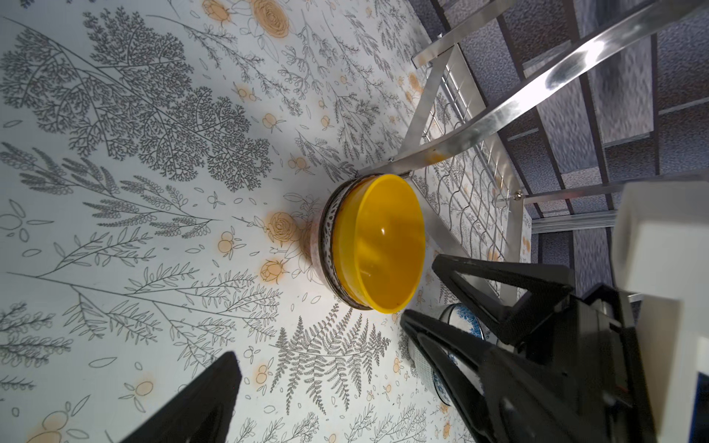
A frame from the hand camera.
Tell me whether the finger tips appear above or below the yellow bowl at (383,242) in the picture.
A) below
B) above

A

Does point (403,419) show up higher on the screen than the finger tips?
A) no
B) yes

A

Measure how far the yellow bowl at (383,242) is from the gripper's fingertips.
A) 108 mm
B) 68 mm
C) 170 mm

C

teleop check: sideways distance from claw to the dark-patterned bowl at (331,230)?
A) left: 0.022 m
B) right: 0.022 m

A

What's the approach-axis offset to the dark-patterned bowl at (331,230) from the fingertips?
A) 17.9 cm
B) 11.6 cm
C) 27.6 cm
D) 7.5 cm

B

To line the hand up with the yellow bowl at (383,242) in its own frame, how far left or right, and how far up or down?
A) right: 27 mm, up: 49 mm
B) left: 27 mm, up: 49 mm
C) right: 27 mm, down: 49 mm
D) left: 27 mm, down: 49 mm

C

